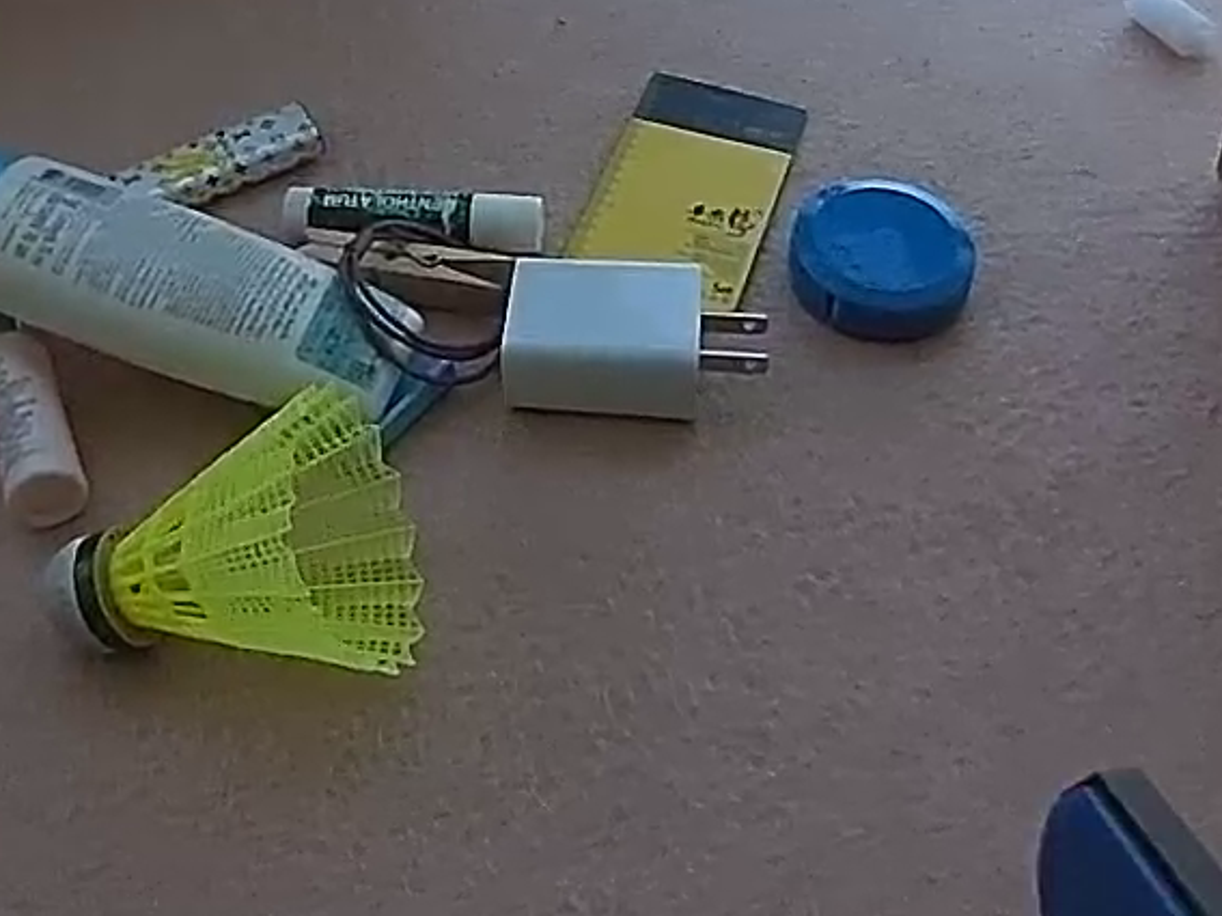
Q: Moving the wooden clothespin toward the large lotion tube: is that a move to the left or to the right in this view? Return JSON.
A: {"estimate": "left"}
Q: Direction in the image for moving the small white cap at (1167,20) to the yellow notepad? Answer up or down. Return JSON.
A: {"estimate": "down"}
Q: So in this shot, is the wooden clothespin right or left of the yellow notepad? Return JSON.
A: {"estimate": "left"}
Q: Is the white charger plug less than 1.7 centimeters wide? Return JSON.
A: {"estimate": false}
Q: Horizontal position check: is the blue round lid right or left of the small white cap at (1167,20) in the image? Return JSON.
A: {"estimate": "left"}
Q: Which lateral direction should the yellow shuttlecock be displaced in so that it is horizontally centred in the frame, the camera remaining stationary? Return JSON.
A: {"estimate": "right"}
